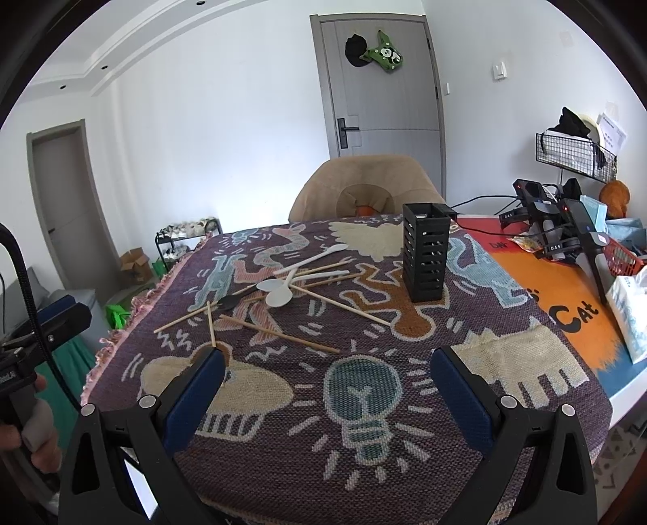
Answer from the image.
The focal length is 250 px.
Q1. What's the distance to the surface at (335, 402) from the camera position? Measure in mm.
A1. Approx. 220 mm.

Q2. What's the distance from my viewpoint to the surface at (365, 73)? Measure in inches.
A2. Approx. 51.3 in.

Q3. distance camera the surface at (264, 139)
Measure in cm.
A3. Approx. 160.7 cm.

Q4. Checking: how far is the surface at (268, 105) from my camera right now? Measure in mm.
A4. Approx. 1465 mm.

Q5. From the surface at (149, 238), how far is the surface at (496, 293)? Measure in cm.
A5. Approx. 279.8 cm.

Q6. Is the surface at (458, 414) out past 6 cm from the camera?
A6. Yes.

